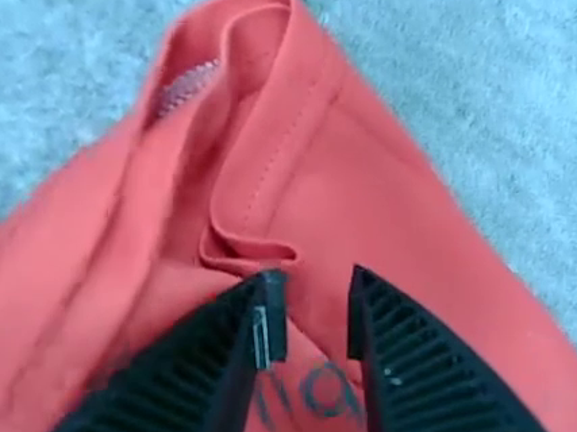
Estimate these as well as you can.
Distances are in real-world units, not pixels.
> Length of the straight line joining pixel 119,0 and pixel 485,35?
~9.4 centimetres
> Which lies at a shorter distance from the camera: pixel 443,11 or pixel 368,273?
pixel 368,273
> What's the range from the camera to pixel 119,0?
~12.5 centimetres
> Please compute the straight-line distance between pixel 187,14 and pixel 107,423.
~8.2 centimetres
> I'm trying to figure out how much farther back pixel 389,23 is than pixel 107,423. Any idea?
~5.9 centimetres
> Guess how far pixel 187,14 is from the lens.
~12.9 centimetres
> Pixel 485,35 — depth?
~16.1 centimetres
